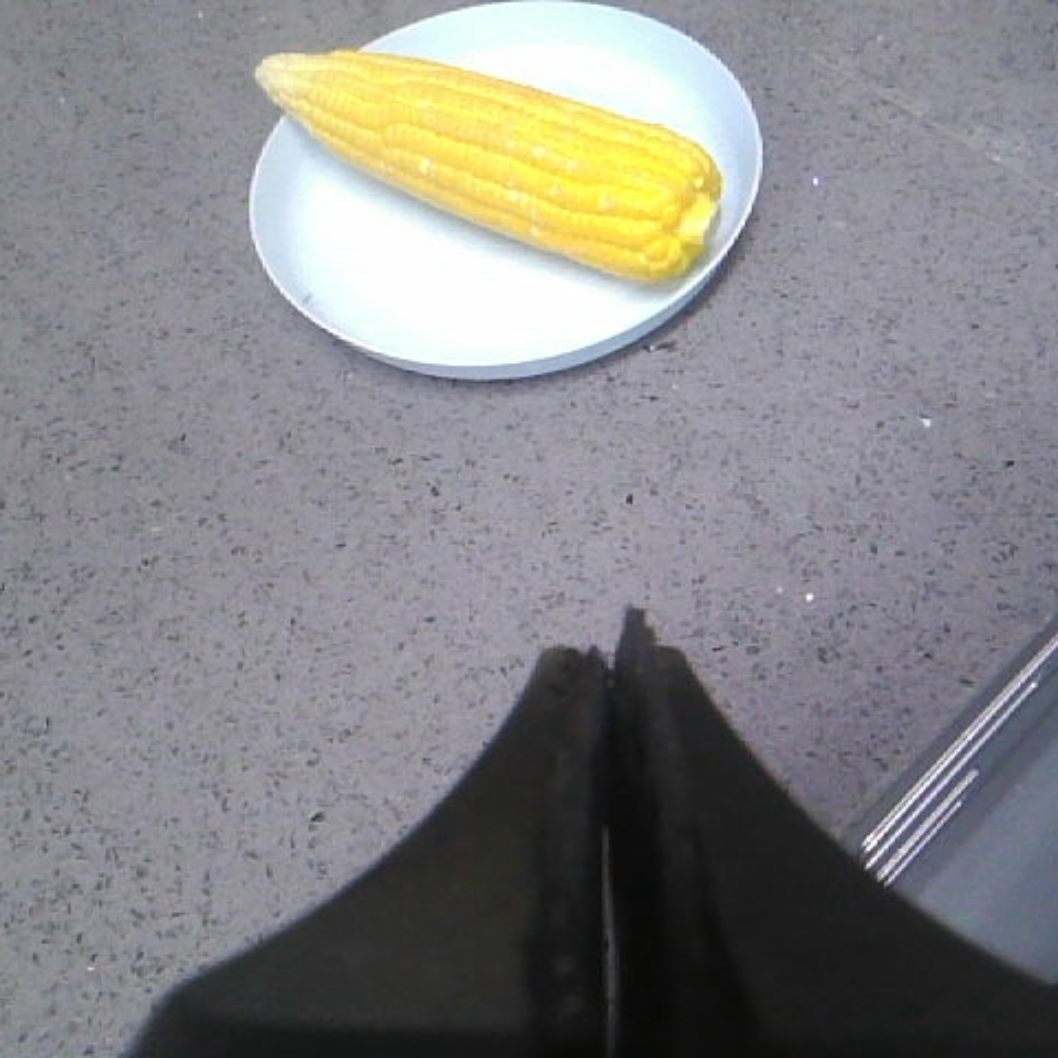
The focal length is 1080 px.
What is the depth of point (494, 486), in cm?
33.9
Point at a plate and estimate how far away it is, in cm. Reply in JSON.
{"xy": [422, 287], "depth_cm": 38.1}
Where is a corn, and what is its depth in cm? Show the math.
Pixel: (602, 188)
Edges: (461, 215), (506, 82)
Apparent size = √((506 − 461)² + (215 − 82)²) = 140 px
Physical size ≈ 4.7 cm
Distance = focal length × physical size / apparent size = 1080 × 4.7 / 140 = 36.3 cm
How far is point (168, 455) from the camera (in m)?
0.357
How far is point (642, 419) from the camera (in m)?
0.348
